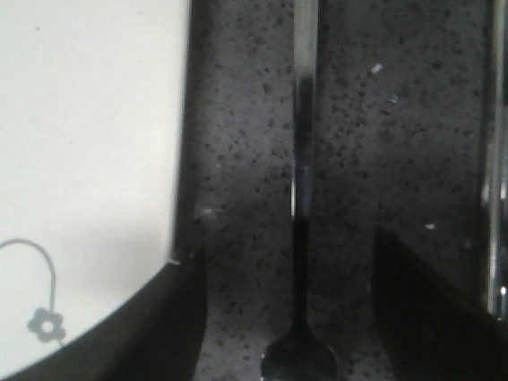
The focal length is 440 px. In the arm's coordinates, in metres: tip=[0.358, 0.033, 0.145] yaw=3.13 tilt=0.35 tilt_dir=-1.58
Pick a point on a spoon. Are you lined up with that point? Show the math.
Spoon: at (297, 358)
Going straight down, the gripper lands at: (294, 250)
Error right in the image ≈ 0.000 m
Error up in the image ≈ -0.033 m
Image right, in the arm's axes = (cos(yaw), sin(yaw)) = (cos(3.13), sin(3.13)) = (-1.000, 0.012)
Image up, in the arm's axes = (-sin(yaw), cos(yaw)) = (-0.012, -1.000)
Move = error right × image right + error up × image up = 0.000 × (-1.000, 0.012) + (-0.033) × (-0.012, -1.000) = (0.000, 0.033) m
Goal = tip + move = (0.358, 0.033) + (0.000, 0.033) = (0.358, 0.066) m
Length of the move = √(0.000² + 0.033²) = 0.033 m
Lined up (within 0.02 m)? 0.033 ≥ 0.02, so no
